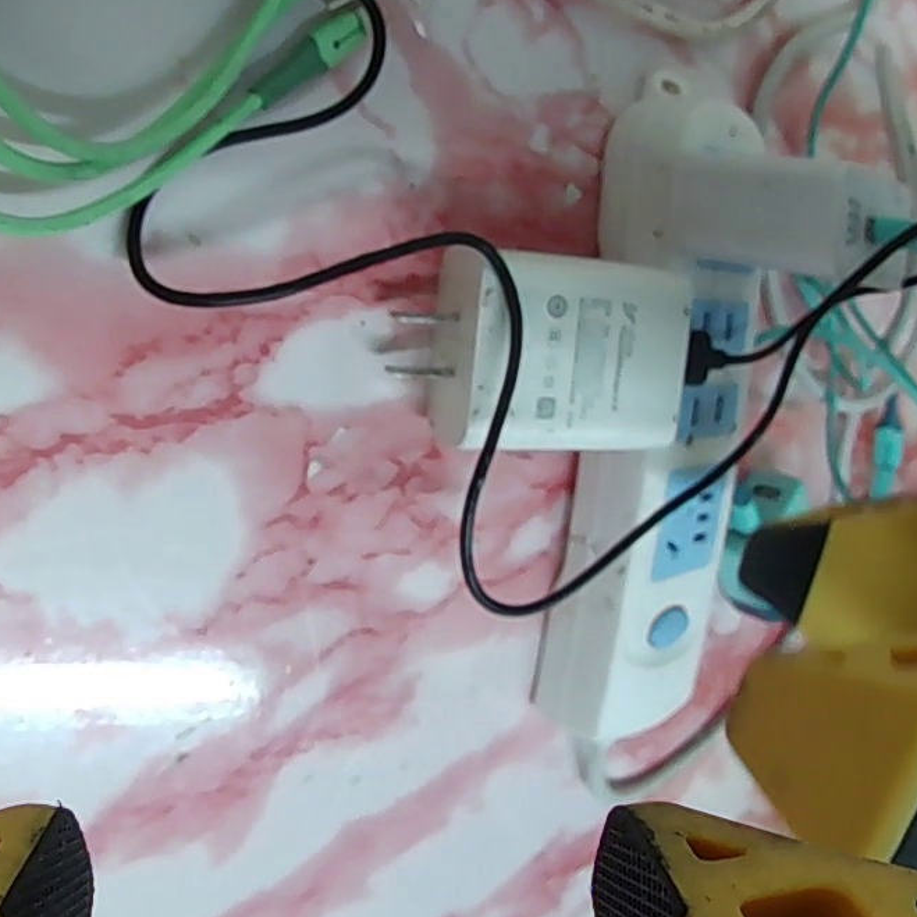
(1) If you scatter-plot the objects' pixel coordinates on matplotlib's default y-up axes without inverting them, which of the white square charger plug at x=572, y=355 or the long white power strip at x=654, y=580 is plotted higher? Answer in JSON.
Solution: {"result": "the long white power strip"}
(2) Treating the picture as a map oriented with north at the top, which is further south: the long white power strip at x=654, y=580 or the white square charger plug at x=572, y=355? Answer in JSON.
Solution: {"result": "the long white power strip"}
(3) To hide the long white power strip at x=654, y=580, which half of the photo should you cover, the right or left? Answer in JSON.
Solution: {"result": "right"}
